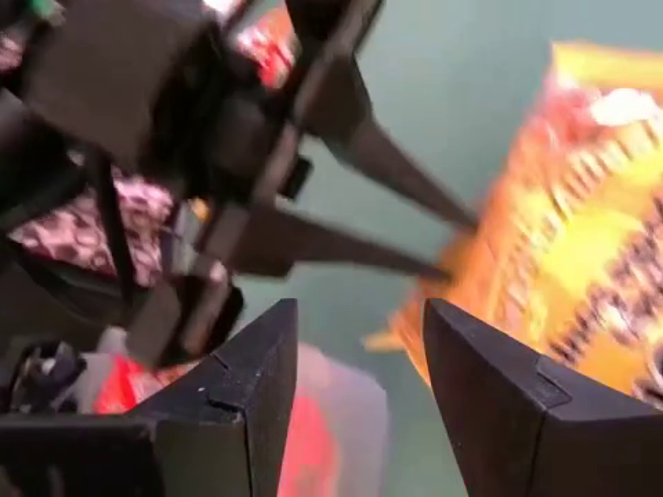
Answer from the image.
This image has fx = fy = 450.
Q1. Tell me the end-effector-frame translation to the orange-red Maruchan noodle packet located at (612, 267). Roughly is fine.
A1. 7 centimeters to the right / 1 centimeter up / 2 centimeters forward.

